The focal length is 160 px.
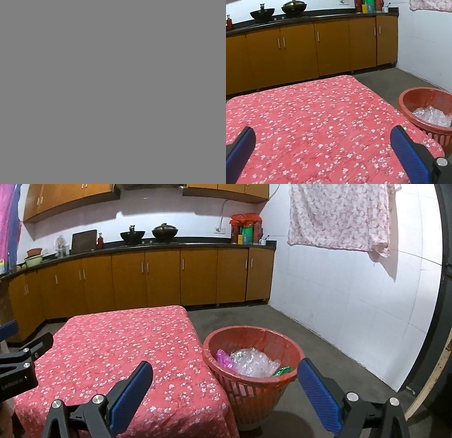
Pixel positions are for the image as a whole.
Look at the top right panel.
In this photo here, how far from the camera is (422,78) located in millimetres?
1861

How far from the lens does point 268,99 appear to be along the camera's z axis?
22.22 inches

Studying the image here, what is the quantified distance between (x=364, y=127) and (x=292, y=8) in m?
1.723

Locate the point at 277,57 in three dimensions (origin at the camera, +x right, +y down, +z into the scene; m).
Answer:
(-0.659, -0.375, 1.644)

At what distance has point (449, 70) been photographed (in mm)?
1439

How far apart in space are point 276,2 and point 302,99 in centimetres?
190.4

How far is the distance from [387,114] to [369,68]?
1875 mm

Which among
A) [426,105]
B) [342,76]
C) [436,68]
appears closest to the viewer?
[426,105]

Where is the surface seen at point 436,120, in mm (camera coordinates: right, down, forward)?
(321, 96, 460)

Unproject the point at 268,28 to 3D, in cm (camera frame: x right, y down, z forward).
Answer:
(-72.1, -65.7, 149.0)

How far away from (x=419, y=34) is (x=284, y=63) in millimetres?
1631

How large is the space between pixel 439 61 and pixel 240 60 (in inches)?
85.62

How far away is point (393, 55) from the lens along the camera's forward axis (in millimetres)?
2208

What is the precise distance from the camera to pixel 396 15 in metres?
1.970

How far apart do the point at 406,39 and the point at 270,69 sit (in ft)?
5.725

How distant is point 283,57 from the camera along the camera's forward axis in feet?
5.482

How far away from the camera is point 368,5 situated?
2.020 metres

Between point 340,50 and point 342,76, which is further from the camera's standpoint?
point 340,50

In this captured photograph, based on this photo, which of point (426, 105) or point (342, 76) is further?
point (342, 76)

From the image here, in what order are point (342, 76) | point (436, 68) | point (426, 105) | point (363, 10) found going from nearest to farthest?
point (426, 105) → point (342, 76) → point (436, 68) → point (363, 10)

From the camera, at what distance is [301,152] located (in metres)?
0.334

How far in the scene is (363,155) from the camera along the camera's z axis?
0.319 meters

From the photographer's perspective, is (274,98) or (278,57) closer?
(274,98)
